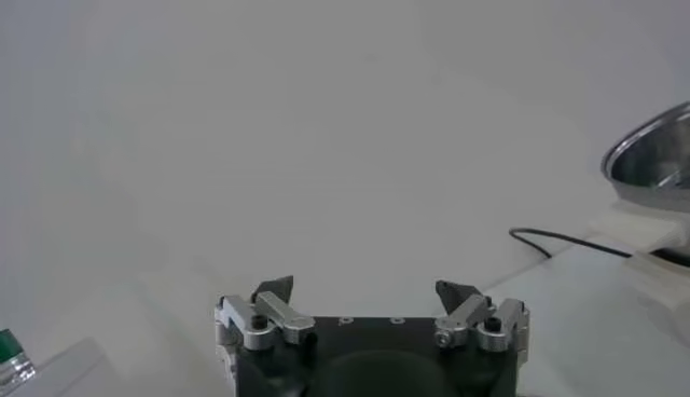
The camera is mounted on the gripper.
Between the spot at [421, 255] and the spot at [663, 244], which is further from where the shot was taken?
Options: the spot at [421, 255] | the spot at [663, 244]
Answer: the spot at [421, 255]
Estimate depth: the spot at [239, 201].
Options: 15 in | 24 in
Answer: 24 in
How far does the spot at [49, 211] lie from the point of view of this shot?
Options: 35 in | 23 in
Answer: 23 in
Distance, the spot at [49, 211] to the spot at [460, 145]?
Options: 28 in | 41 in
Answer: 28 in
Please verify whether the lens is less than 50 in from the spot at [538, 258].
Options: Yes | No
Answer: Yes
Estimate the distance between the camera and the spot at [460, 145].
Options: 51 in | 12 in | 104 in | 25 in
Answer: 25 in
